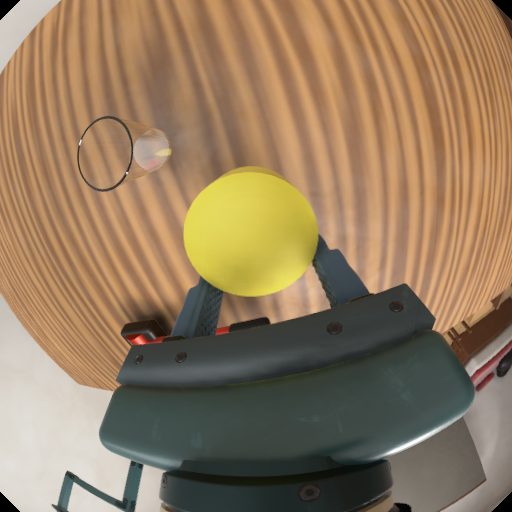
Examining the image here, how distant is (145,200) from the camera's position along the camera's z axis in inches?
8.20

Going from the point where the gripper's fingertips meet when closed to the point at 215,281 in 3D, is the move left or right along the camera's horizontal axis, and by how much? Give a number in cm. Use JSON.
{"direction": "left", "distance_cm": 3.0}

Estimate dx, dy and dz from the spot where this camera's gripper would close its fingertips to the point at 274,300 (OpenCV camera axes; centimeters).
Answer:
(1.9, 5.6, 12.1)

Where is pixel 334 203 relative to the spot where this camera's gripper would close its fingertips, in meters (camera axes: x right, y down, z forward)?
(0.080, -0.060, 0.060)

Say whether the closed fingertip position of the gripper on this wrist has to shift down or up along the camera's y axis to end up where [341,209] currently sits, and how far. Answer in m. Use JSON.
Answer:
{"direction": "up", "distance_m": 0.054}

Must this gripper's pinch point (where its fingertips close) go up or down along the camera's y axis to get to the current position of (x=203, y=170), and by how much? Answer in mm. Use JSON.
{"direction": "up", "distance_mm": 89}

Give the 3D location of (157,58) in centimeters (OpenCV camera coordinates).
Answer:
(-10.3, -20.7, 13.2)

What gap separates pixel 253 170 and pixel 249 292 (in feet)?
0.236

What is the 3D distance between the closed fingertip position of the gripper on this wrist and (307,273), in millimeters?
118

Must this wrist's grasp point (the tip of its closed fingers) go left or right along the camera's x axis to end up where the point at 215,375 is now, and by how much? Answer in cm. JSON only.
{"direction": "left", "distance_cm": 1.7}

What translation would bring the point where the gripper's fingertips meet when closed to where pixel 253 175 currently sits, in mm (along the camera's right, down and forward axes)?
(-7, -42, -55)

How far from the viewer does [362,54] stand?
0.128m

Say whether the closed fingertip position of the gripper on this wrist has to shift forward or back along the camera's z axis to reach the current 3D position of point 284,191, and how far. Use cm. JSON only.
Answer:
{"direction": "back", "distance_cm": 5.3}

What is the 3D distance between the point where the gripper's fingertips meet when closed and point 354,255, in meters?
0.148

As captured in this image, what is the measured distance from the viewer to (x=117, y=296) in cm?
27.5

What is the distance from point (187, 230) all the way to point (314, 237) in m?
0.070

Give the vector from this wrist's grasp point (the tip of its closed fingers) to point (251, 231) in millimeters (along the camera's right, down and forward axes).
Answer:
(-8, -15, -47)

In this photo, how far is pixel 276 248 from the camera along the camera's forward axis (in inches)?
4.34

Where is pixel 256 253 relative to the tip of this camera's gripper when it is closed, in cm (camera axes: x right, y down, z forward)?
(-0.5, -0.4, -4.1)

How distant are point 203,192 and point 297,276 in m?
0.072
